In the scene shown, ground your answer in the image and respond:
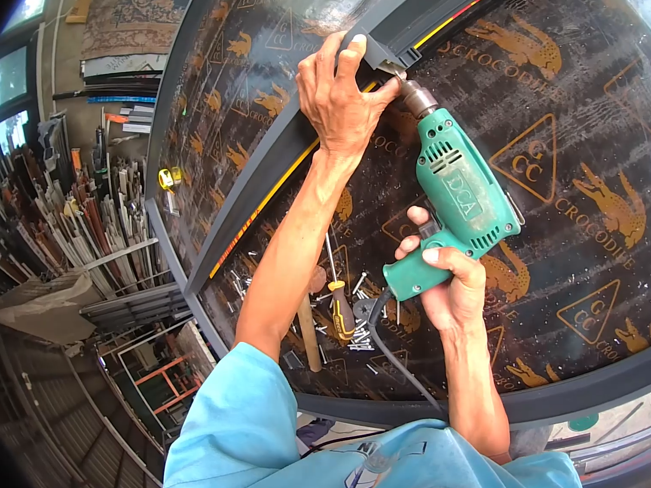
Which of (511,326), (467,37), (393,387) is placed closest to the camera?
(467,37)

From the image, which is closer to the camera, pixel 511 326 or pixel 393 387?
pixel 511 326

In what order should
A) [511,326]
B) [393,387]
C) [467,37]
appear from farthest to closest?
1. [393,387]
2. [511,326]
3. [467,37]

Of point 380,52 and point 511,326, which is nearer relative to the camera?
point 380,52

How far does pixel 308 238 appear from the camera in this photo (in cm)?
29.5

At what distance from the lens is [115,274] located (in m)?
2.16

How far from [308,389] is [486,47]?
0.84 meters

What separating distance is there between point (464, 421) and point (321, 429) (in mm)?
2312

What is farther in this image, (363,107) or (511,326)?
(511,326)

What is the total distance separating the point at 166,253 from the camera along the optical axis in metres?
1.10

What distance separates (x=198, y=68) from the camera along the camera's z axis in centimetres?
56.3

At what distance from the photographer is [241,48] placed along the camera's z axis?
1.383 ft

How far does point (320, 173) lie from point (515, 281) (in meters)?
0.26

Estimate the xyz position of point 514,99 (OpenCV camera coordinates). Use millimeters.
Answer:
(187, -147, 184)

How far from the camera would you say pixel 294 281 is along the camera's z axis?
0.989ft

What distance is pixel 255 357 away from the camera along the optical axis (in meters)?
0.24

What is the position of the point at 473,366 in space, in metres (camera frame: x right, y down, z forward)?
(0.162, 0.141, 0.239)

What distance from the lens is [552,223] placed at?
0.20m

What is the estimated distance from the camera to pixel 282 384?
248 millimetres

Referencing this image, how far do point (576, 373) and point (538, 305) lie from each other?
0.14 metres

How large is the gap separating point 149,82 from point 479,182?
2.10 meters

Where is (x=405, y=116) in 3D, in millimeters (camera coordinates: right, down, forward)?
(92, -152, 277)

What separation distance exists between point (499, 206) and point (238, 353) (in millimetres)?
290
